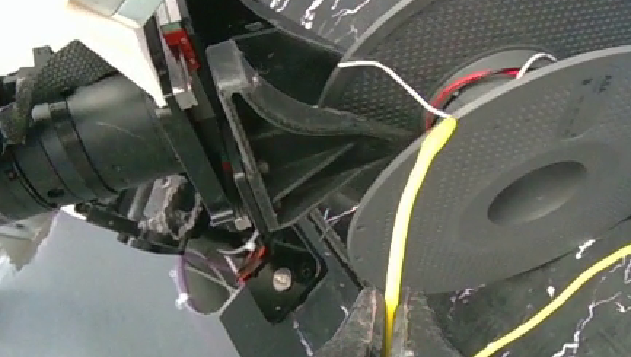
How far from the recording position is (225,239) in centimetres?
54.5

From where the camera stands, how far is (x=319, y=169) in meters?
0.297

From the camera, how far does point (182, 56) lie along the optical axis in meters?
0.242

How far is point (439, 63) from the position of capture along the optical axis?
299mm

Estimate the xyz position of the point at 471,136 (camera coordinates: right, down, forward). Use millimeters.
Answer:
(62, -17, 244)

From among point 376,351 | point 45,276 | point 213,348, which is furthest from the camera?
point 45,276

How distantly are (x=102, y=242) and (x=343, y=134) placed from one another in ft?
1.692

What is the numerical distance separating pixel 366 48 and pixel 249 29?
5.1 centimetres

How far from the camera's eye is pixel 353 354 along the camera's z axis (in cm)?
9.6

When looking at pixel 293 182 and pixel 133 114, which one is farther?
pixel 293 182

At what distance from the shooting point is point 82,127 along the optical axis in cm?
26.0

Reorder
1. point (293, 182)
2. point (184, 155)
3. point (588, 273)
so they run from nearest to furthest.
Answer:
point (184, 155)
point (293, 182)
point (588, 273)

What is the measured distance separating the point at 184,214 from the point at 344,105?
0.711 feet

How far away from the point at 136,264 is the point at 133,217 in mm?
226

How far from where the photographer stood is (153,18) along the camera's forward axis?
23.6 centimetres

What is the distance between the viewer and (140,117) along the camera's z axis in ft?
0.850

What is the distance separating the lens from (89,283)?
725 millimetres

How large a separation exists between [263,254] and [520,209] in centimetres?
28.2

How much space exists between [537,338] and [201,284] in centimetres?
33.0

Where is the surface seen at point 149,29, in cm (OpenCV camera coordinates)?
(-5.5, -5.0, 23.3)

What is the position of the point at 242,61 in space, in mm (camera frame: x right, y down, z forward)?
(-24, -40, 231)

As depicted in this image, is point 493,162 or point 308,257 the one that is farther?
point 308,257

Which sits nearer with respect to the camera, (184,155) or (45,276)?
(184,155)
